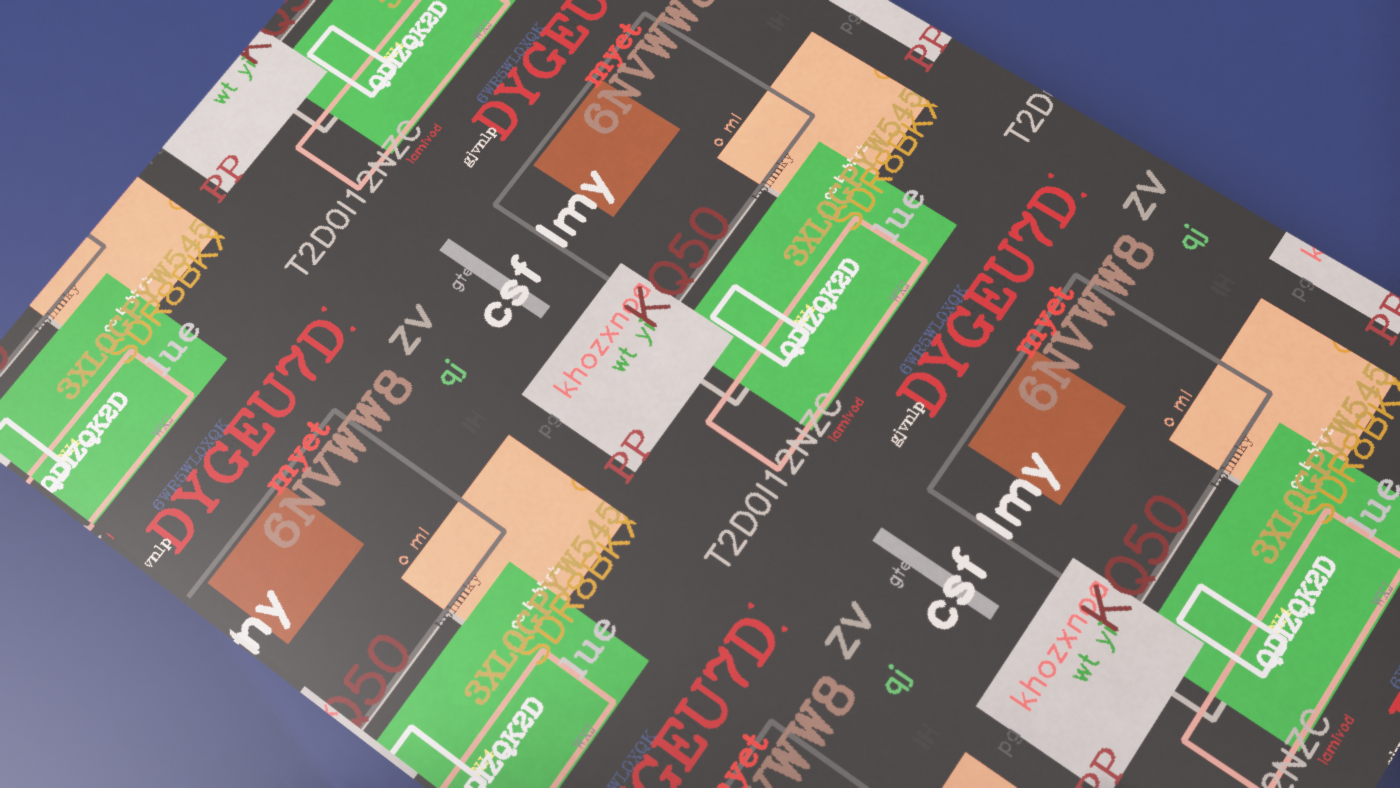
The camera is separated from the point at column 830, row 43 by 22.0 centimetres.
The camera is separated from the point at column 1354, row 170 by 22.3 centimetres.
Looking at the point at column 246, row 359 and the point at column 35, row 7, the one further back is the point at column 35, row 7.
The point at column 1133, row 471 is at a depth of 20.0 centimetres.
The distance from the camera to the point at column 326, row 256 is 21.6 centimetres.
